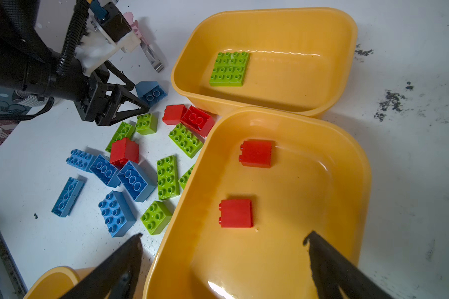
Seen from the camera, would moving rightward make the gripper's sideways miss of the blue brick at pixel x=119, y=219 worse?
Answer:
yes
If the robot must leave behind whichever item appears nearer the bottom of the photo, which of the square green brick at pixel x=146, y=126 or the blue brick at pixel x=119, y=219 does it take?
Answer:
the square green brick
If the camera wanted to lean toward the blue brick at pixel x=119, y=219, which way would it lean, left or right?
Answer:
left
